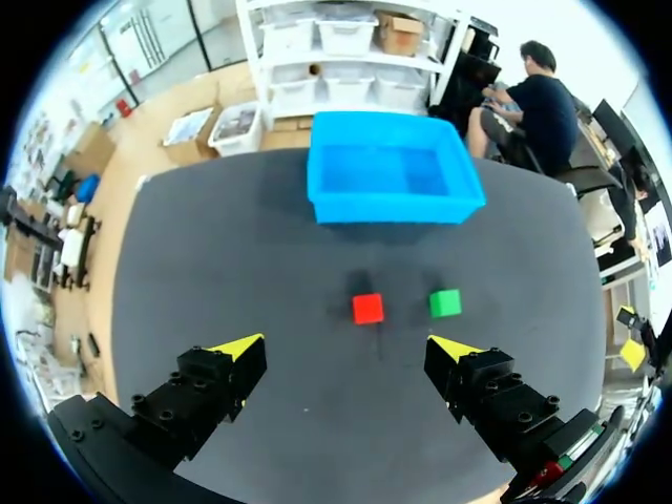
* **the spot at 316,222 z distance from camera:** 30.0 centimetres
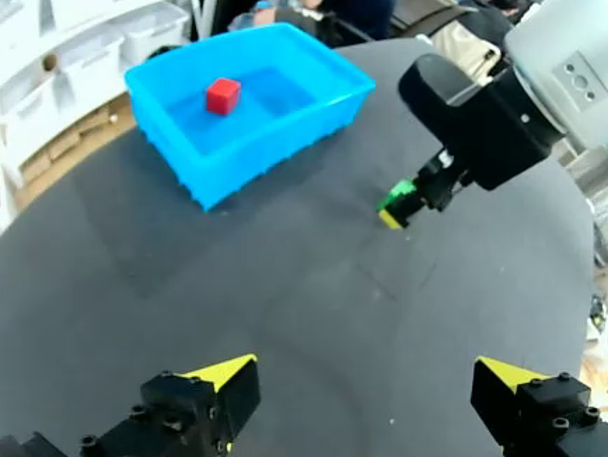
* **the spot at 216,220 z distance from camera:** 25.8 centimetres
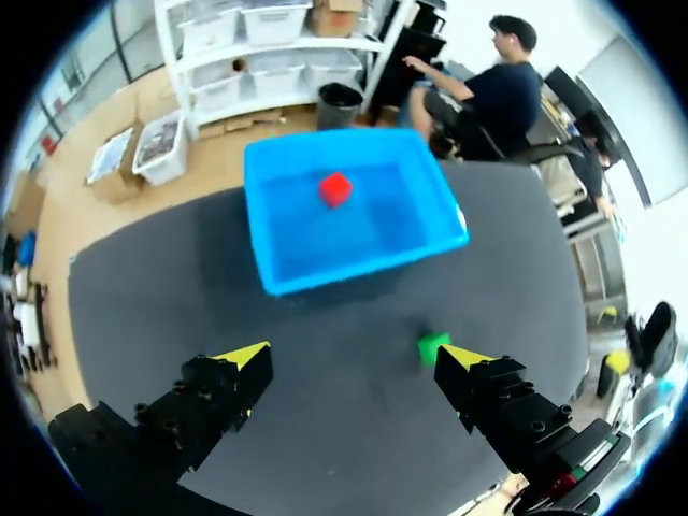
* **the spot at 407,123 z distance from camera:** 103.6 centimetres
